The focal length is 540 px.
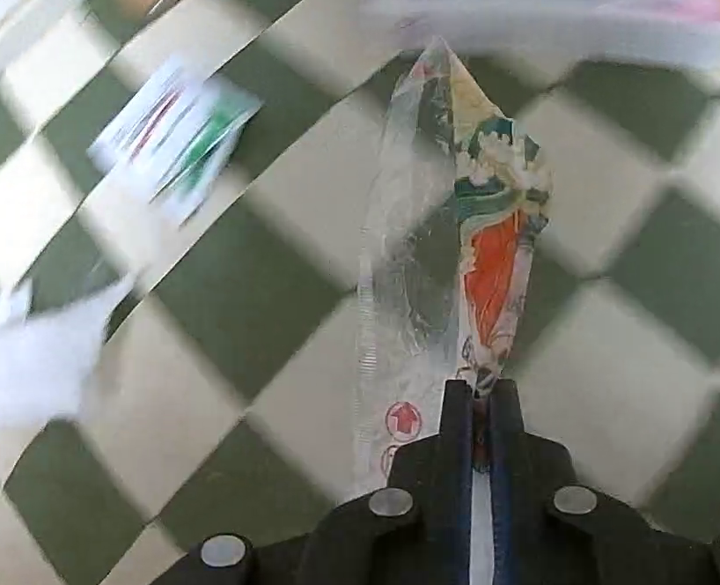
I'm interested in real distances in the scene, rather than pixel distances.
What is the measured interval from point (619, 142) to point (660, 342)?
0.11 metres

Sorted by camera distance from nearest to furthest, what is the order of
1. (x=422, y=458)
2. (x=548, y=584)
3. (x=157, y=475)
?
(x=548, y=584)
(x=422, y=458)
(x=157, y=475)

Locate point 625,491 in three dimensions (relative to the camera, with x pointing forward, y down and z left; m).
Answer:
(0.200, 0.088, -0.109)

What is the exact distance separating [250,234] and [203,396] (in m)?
0.08

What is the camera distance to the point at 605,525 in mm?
70

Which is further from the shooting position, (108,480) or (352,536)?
(108,480)

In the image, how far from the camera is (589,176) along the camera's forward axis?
24.2 centimetres

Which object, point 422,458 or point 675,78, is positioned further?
point 675,78

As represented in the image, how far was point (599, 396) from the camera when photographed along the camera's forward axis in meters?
0.21

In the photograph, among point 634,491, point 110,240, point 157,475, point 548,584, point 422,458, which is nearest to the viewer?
point 548,584

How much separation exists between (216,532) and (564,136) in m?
0.25

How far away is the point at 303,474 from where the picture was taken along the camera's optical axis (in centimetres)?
22.3

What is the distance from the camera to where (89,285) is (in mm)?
258

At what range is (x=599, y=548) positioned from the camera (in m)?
0.07

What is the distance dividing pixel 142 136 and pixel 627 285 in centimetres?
26.6

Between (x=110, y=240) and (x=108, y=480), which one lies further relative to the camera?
(x=110, y=240)

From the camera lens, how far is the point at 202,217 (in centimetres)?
26.0

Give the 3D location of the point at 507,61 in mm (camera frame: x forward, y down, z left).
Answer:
(266, -126, -77)

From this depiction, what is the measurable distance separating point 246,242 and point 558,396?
0.522ft

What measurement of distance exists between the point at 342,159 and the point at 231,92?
0.263ft

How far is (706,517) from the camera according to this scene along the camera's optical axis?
18.9 centimetres

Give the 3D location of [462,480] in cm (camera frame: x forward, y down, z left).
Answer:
(9.2, 3.4, -1.7)

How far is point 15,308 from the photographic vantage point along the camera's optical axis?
254 mm
